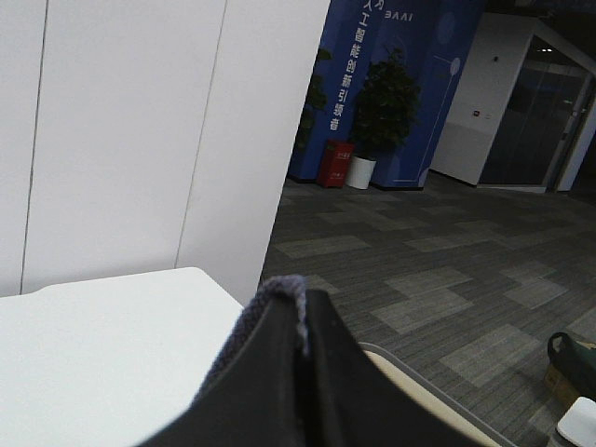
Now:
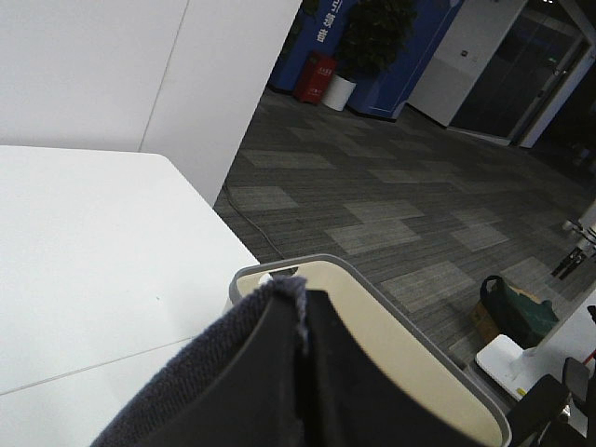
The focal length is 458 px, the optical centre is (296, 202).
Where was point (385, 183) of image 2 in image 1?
[424, 253]
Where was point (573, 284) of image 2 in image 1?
out of view
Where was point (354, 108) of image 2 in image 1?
[378, 184]
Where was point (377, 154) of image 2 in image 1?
[410, 224]
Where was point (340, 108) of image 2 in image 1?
[365, 186]
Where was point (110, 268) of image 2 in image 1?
[155, 389]
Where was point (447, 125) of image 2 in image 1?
[476, 183]
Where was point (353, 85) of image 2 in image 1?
[373, 163]
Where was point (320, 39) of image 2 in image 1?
[334, 128]
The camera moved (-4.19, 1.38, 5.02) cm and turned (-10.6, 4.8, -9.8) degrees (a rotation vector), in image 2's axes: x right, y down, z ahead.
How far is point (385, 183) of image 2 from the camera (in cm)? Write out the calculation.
Match in image 1: (424, 253)
Lens distortion: small
With the camera's turn undone = (424, 253) rotated by (10.6, -4.8, 9.8) degrees = (380, 185)
Parallax in x = 380 - 385 = -5 px, too small to triangulate
Depth by eye ~ 422.0 cm
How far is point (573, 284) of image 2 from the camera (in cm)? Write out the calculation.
Match in image 1: out of view, so can't triangulate
Depth by eye ~ 404.4 cm
